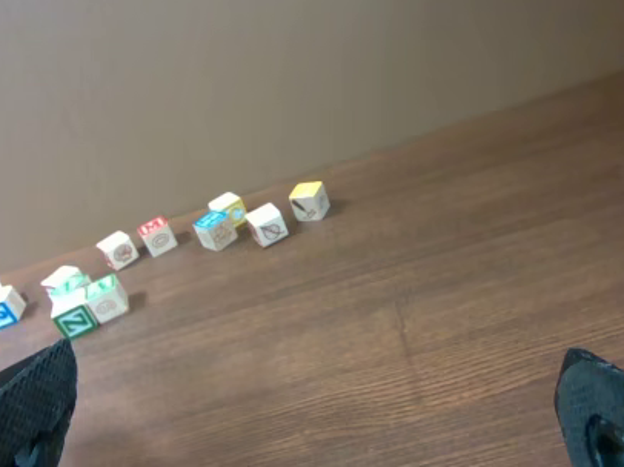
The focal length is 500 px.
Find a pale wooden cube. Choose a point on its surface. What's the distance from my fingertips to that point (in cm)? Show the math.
Where the fingertips would meet: pixel (314, 372), depth ≈ 9.5 cm
Pale wooden cube: pixel (268, 228), depth ≈ 50.6 cm
Forward = object depth - fingertip depth = 50.6 - 9.5 = 41.1 cm
Right of the fingertips ≈ -4.8 cm
Down from the fingertips ≈ 0.4 cm
Distance = √(forward² + right² + down²) = √(41.1² + (-4.8)² + 0.4²) = 41.4 cm
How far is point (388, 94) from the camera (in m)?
0.61
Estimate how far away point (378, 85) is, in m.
0.60
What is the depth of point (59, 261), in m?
0.64
